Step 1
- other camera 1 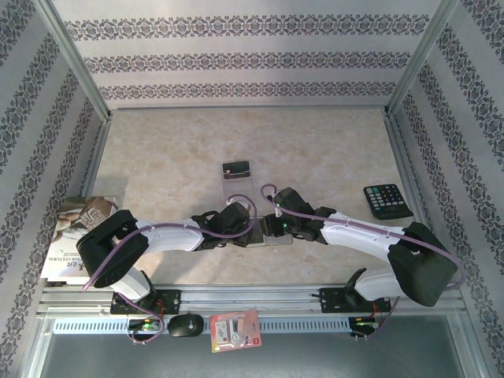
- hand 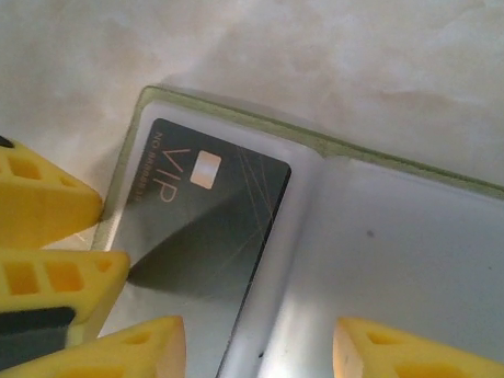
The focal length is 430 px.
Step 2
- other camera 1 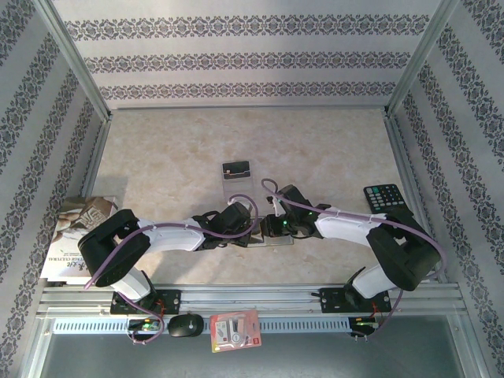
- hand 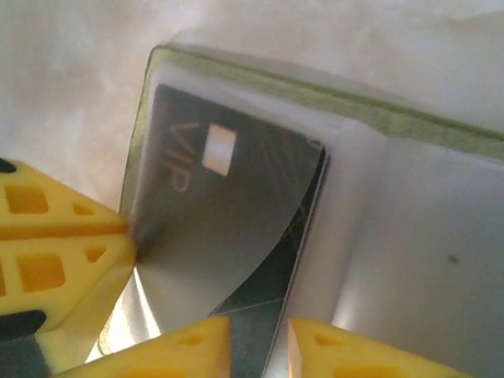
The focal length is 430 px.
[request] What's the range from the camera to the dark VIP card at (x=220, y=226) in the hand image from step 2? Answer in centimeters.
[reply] 10.7 centimeters.
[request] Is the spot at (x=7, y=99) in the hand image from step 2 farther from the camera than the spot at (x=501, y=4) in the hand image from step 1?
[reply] Yep.
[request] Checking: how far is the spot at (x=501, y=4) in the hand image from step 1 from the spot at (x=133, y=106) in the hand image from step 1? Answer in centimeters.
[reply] 12.7 centimeters.
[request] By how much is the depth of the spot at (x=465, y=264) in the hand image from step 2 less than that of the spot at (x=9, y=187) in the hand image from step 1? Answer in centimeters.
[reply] 4.8 centimeters.
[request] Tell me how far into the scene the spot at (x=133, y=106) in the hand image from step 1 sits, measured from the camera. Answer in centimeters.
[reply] 16.5 centimeters.
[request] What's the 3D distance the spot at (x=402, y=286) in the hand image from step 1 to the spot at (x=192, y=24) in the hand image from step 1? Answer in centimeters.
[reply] 11.5 centimeters.
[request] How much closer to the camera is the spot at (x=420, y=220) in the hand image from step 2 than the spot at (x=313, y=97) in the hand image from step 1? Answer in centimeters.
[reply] 5.4 centimeters.
